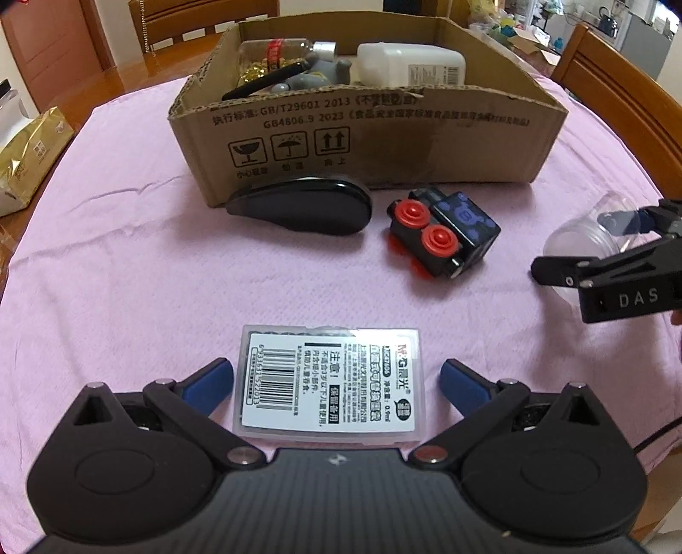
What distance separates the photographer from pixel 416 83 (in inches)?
8.57

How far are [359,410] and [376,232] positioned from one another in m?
0.104

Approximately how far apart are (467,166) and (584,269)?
4.10 inches

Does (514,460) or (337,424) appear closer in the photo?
(514,460)

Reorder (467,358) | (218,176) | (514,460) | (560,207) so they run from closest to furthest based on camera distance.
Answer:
(514,460), (467,358), (218,176), (560,207)

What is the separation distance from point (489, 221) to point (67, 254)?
295 mm

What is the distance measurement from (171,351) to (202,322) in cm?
2.3

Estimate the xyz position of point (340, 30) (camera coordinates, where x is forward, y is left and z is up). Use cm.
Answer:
(27.7, -0.4, 29.5)

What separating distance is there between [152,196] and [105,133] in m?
0.179

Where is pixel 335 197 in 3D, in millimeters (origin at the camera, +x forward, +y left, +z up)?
(159, 1, 46)

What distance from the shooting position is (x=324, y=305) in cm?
16.4

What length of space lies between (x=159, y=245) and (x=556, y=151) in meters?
0.355

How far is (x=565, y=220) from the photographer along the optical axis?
0.197m

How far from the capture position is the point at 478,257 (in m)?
0.169

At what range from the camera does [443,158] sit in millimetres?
181

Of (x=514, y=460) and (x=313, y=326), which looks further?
(x=313, y=326)

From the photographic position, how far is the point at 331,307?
0.537ft

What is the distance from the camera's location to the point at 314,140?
0.160m

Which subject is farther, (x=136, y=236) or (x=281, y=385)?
(x=136, y=236)

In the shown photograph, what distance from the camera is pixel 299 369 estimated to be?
0.455 feet

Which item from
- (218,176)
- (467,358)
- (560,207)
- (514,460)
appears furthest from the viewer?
(560,207)

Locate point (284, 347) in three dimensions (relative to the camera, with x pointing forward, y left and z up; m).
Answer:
(0.144, 0.025, -0.028)

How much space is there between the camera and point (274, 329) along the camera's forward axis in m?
0.151
